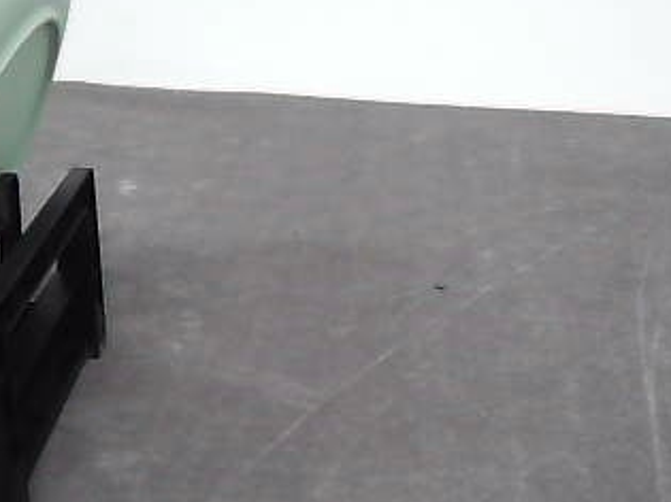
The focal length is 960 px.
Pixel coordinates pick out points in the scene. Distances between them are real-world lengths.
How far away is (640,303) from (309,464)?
8.10 inches

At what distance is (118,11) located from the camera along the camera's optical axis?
70.6 cm

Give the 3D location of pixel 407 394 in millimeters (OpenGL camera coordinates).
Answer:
(29, -57, -381)

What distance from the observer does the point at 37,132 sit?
61.4cm

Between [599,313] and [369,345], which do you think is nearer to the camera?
[369,345]

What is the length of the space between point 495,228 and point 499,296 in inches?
3.17

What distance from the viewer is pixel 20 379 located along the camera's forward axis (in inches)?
11.78

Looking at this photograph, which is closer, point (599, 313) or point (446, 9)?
point (599, 313)

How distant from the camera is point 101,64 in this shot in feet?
2.369

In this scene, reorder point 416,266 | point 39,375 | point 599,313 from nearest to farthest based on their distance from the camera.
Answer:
point 39,375
point 599,313
point 416,266

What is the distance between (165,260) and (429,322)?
134 millimetres

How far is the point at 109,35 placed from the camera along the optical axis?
0.713 meters

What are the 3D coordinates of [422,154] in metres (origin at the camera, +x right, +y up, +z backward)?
(0.056, 0.062, -0.629)

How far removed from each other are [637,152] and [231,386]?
386 mm

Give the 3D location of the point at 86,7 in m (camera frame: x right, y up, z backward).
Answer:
(-0.180, 0.175, -0.705)

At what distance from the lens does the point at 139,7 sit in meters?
0.705

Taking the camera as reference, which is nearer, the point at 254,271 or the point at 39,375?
the point at 39,375

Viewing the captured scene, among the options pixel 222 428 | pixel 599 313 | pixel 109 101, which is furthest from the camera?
pixel 109 101

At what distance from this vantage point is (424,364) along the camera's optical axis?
0.401 m

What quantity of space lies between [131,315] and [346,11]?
1.184ft

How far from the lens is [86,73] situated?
726 millimetres

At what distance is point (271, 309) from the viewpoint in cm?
43.4

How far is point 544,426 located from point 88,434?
17.1 centimetres
